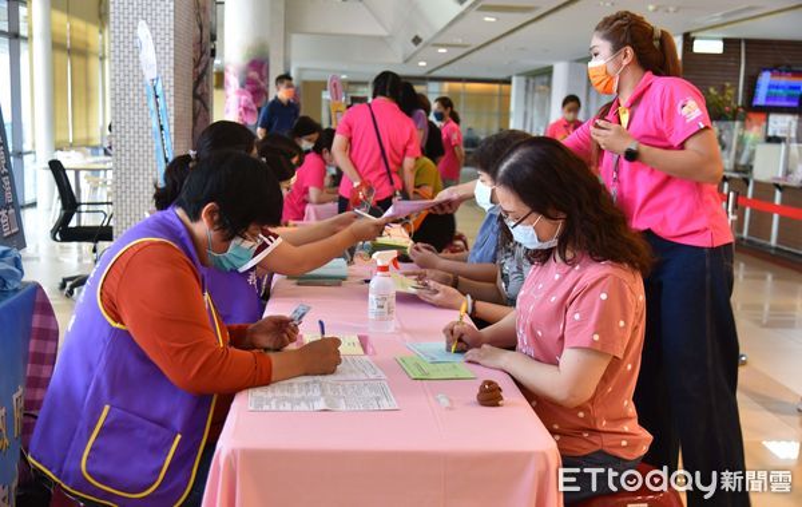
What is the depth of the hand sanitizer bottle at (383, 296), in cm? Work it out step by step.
Opposite edges: (382, 252), (381, 331)
Physical size ≈ 22.3 cm
Size in the image = sqrt((382 - 381)^2 + (331 - 252)^2) = 79 px
Focal length ≈ 820 px
Distance from the camera = focal length * physical size / size in the image = 820 * 22.3 / 79 = 231.5 cm
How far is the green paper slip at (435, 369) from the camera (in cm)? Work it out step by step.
Opposite edges: (396, 358), (475, 377)
Physical size ≈ 18.8 cm
Size in the image = sqrt((475 - 396)^2 + (377 - 358)^2) = 81 px
Distance from the camera = focal length * physical size / size in the image = 820 * 18.8 / 81 = 190.3 cm
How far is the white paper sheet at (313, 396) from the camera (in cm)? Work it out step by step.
Opposite edges: (248, 394), (392, 394)
Physical size ≈ 29.6 cm
Size in the image = 392 - 248 = 144 px
Distance from the camera = focal length * physical size / size in the image = 820 * 29.6 / 144 = 168.6 cm
